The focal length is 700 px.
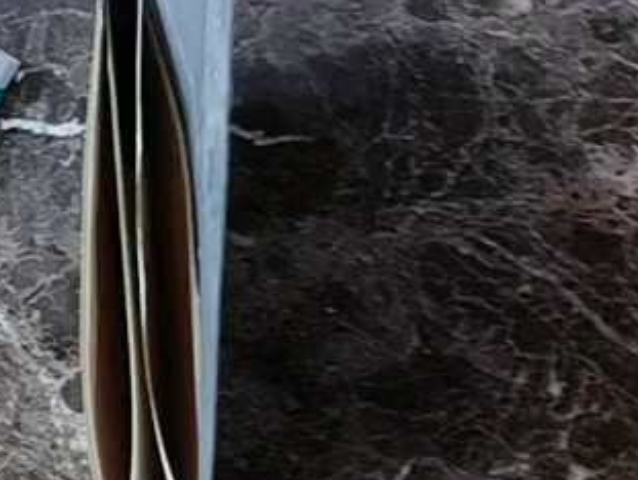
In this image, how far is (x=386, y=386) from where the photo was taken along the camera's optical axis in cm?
17.9

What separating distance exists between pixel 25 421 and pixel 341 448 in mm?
134

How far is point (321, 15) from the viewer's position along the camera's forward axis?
0.712ft

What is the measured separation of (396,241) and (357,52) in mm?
60

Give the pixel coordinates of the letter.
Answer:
(146,314)

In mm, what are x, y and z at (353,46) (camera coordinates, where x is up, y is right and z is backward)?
(58, 11, -208)

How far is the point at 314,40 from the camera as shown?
216 mm

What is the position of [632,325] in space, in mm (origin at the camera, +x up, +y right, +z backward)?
(-20, 72, -151)

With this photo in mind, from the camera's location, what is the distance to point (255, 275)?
0.679ft

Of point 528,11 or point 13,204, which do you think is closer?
point 528,11

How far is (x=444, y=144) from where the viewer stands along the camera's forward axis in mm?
186

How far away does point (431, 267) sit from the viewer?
18.0cm

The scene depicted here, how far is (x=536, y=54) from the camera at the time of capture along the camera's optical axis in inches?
6.97

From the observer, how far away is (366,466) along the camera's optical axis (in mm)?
176

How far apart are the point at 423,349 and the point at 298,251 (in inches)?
1.90

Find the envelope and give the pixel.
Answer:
[214, 111]

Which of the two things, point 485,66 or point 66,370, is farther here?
point 66,370

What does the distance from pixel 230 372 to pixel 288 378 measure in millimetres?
20

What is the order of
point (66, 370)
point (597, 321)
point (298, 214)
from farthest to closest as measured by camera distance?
point (66, 370)
point (298, 214)
point (597, 321)
